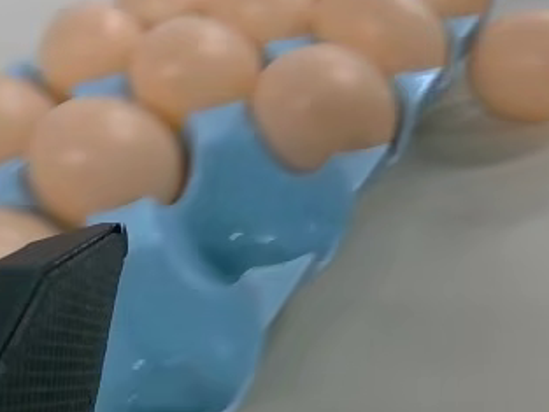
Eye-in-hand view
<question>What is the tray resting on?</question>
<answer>A plain grey surface</answer>
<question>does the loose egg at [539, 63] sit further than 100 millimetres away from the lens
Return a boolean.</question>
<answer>True</answer>
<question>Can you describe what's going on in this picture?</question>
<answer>A blue tray partly filled with brown eggs sits on a grey surface, with empty hollows toward the front. Another egg is at the upper right, outside the tray, and a dark, ridged gripper finger reaches in from the lower left.</answer>
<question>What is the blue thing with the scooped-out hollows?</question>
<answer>An egg tray</answer>
